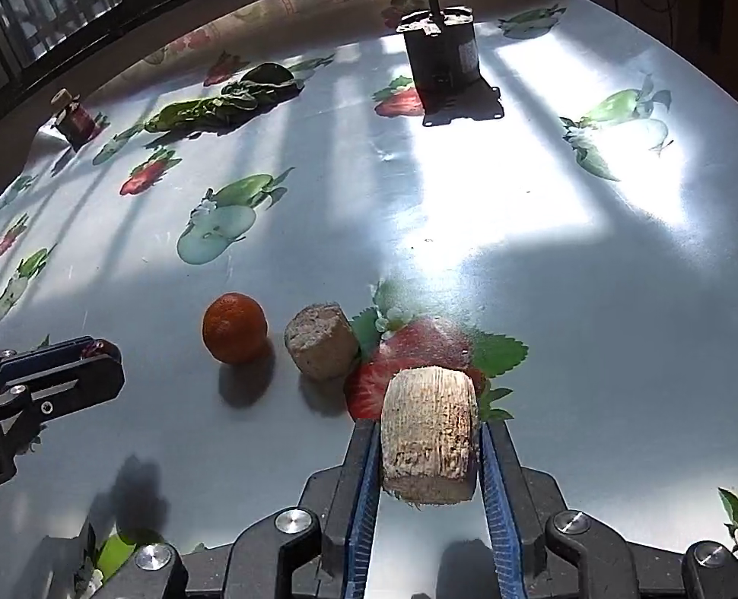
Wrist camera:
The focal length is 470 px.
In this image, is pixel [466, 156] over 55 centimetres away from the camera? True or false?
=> False
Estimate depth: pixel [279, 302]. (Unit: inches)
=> 9.1 inches from the camera.
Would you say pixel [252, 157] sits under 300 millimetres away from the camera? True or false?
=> False
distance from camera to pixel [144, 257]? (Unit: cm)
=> About 30.3 centimetres.
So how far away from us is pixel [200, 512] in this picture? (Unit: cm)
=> 16.7 centimetres or so.
